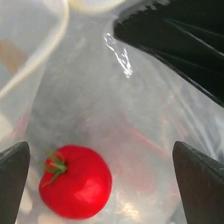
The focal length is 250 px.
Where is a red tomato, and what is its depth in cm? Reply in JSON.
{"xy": [76, 181], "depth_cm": 25.4}
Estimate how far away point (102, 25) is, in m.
0.385
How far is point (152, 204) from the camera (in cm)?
36.8
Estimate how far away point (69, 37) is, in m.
0.362
